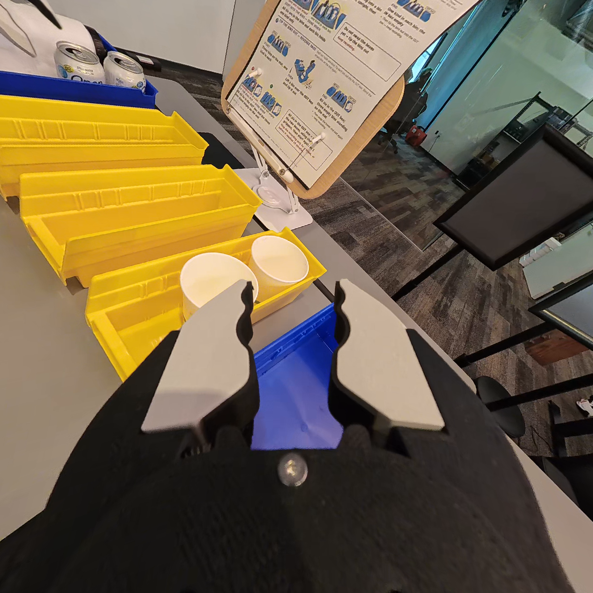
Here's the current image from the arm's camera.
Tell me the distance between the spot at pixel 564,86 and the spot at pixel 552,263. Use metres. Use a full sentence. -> The distance separating the spot at pixel 564,86 and the spot at pixel 552,263 is roughly 3.37 meters.
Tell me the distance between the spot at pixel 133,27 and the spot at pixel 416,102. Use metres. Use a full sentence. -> The distance separating the spot at pixel 133,27 and the spot at pixel 416,102 is roughly 4.25 meters.
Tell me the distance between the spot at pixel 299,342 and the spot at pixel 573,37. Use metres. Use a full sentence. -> The distance separating the spot at pixel 299,342 and the spot at pixel 573,37 is roughly 7.09 meters.
